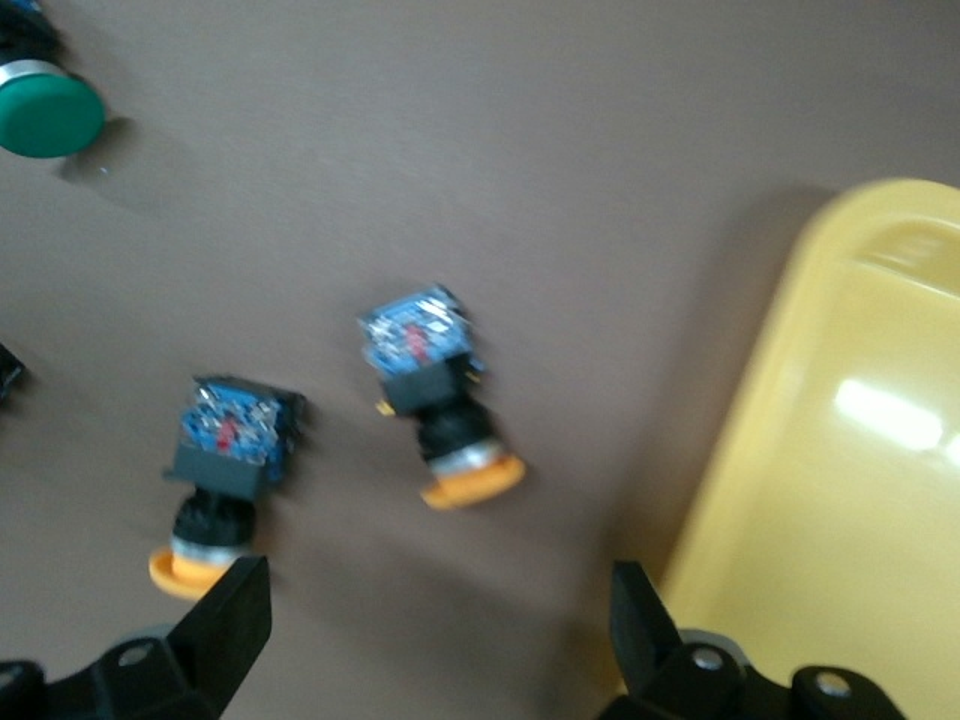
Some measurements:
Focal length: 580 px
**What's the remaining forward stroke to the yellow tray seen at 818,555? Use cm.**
The approach depth from the fingertips to the yellow tray seen at 818,555 is about 6.2 cm.

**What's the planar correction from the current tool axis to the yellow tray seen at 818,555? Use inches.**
The sideways and vertical offset from the gripper's axis to the yellow tray seen at 818,555 is 5.7 in right and 1.0 in down.

